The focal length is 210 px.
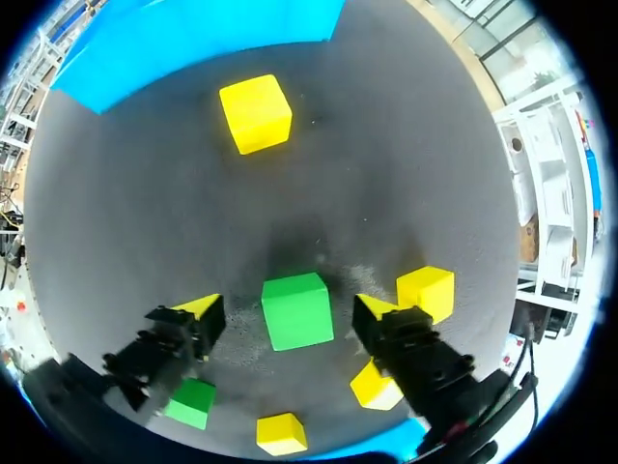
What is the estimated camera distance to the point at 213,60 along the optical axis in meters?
0.107

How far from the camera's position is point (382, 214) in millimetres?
114

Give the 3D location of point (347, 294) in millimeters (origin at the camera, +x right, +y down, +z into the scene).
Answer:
(29, 40, 112)

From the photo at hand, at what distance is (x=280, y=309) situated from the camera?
0.263ft

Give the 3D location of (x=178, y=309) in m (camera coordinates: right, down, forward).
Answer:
(-0.051, 0.036, 0.072)

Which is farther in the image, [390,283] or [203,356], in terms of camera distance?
[390,283]

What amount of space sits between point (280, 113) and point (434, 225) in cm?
11.9

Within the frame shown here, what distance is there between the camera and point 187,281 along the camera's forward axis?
10.5 cm

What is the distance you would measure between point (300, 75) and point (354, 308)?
0.148 m

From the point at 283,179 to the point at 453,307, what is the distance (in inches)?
6.42

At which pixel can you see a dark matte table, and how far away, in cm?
[386,145], 11.5 cm

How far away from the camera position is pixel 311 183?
0.365 feet

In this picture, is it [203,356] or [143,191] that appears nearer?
[203,356]

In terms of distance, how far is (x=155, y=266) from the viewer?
0.338 ft

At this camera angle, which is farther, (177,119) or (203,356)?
(177,119)

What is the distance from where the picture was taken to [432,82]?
121 millimetres

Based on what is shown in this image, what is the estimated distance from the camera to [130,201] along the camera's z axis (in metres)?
0.102

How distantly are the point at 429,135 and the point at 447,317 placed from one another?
14.3 centimetres
